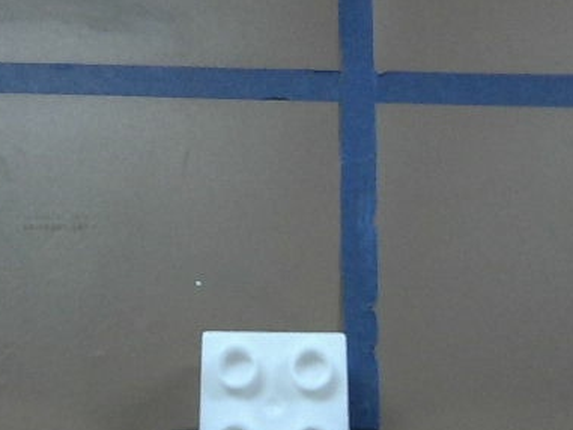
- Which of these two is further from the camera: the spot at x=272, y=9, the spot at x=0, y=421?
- The spot at x=272, y=9 is further away.
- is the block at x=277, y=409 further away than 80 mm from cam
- yep
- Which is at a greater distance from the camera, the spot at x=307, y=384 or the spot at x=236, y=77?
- The spot at x=236, y=77 is further away.
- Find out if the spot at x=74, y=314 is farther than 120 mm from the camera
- yep
